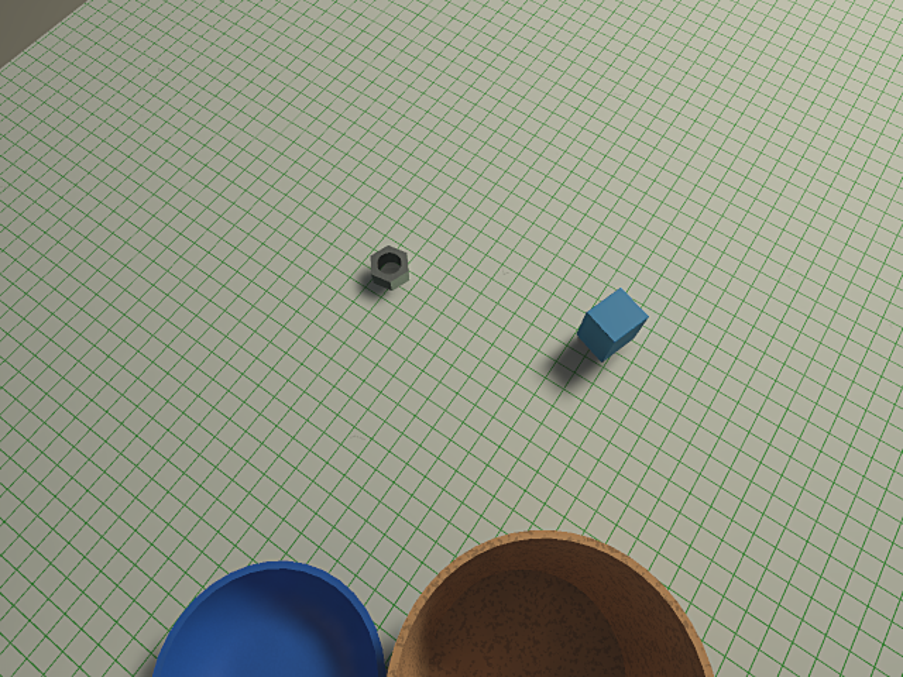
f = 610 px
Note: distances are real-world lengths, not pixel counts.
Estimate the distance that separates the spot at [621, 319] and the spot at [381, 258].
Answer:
12.7 centimetres
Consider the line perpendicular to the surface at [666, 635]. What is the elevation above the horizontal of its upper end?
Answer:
3°
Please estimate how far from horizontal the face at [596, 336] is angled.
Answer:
90°
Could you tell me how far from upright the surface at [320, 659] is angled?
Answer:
90°
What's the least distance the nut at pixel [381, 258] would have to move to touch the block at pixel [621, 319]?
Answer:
9.2 centimetres
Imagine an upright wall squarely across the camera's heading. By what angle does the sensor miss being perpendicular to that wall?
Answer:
23°
